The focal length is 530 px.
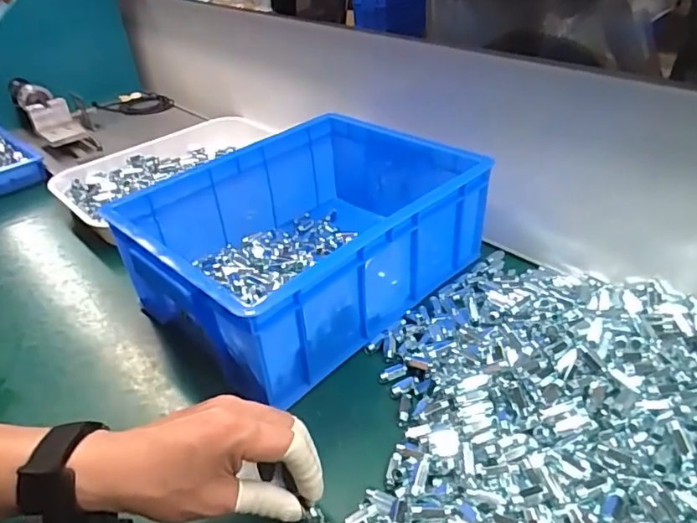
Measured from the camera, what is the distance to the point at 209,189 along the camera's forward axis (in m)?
0.613

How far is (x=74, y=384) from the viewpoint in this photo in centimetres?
52.9

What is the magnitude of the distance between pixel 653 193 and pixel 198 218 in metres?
0.478

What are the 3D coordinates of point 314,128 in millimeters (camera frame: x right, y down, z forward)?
(-45, -176, 701)

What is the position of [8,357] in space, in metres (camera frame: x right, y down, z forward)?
(-0.354, 0.100, 0.549)

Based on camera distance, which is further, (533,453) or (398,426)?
(398,426)

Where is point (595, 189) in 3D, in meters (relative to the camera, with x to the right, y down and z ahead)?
(0.253, -0.073, 0.546)

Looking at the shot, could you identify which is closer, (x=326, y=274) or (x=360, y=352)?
(x=326, y=274)

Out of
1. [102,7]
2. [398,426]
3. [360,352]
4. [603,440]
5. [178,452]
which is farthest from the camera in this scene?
[102,7]

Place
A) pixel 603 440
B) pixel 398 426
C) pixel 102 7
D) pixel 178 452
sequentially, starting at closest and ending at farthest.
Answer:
pixel 178 452
pixel 603 440
pixel 398 426
pixel 102 7

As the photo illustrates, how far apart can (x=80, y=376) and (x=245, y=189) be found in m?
0.275

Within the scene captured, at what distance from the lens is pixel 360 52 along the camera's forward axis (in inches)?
27.74

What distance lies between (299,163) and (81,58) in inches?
30.98

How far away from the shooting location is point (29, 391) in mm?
518

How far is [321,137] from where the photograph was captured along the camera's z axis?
0.708m

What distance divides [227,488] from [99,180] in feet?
2.077

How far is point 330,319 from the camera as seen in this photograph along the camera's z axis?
19.20 inches

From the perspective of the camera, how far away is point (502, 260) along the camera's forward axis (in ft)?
2.045

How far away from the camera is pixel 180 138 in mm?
916

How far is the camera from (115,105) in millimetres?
1097

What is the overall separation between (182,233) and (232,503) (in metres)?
0.353

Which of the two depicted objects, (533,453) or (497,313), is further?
(497,313)

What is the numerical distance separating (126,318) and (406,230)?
1.171 ft
